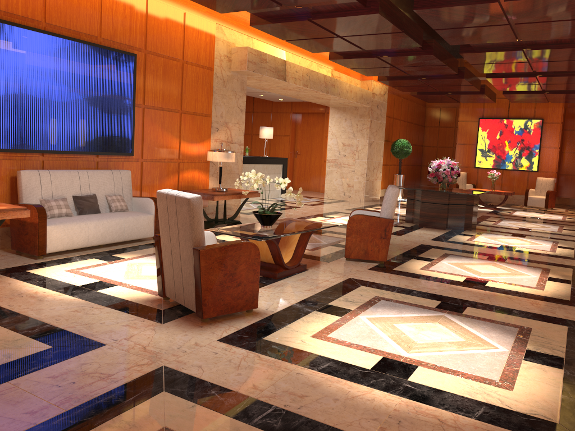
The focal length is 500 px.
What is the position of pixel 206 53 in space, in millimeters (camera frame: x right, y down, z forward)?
(-1380, -2416, 8460)

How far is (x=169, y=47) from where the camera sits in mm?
7721

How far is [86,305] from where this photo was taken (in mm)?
3998

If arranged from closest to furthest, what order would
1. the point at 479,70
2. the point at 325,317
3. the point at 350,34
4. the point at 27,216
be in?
the point at 325,317, the point at 27,216, the point at 350,34, the point at 479,70

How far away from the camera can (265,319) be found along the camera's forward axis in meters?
3.90

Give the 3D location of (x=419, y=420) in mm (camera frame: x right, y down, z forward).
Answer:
(668, 1141, 2522)

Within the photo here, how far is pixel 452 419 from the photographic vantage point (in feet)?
8.38

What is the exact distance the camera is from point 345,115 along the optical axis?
1468cm

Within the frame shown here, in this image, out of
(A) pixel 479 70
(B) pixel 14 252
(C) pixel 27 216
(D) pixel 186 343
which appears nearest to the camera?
(D) pixel 186 343

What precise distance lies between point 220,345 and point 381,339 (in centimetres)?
116

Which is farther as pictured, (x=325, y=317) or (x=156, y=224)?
(x=156, y=224)

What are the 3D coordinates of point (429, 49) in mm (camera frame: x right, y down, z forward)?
(2666, -2746, 9356)

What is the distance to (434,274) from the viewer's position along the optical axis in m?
5.76

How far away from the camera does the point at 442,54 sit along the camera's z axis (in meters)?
9.93

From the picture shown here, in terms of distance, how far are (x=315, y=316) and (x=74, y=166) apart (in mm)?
4082

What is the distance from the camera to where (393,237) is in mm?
8268

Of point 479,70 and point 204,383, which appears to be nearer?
point 204,383

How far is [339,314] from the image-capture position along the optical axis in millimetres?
4128

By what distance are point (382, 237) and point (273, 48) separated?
18.6 ft

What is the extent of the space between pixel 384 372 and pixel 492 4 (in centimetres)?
502

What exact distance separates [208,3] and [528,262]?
5.65m

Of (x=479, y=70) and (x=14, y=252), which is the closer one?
(x=14, y=252)

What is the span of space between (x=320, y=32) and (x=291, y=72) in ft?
7.40
